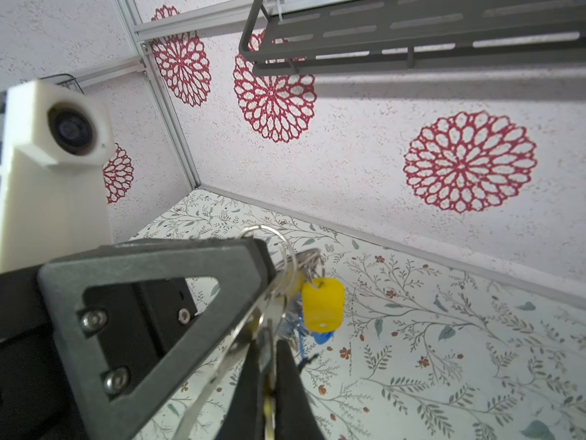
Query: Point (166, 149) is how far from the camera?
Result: Approx. 75.0 cm.
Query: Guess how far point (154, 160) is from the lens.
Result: Approx. 72.4 cm.
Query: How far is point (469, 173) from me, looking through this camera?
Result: Approx. 43.1 cm.
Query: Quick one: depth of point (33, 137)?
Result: Approx. 8.8 cm.
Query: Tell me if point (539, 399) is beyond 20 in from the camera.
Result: No.
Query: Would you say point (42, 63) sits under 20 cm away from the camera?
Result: No.
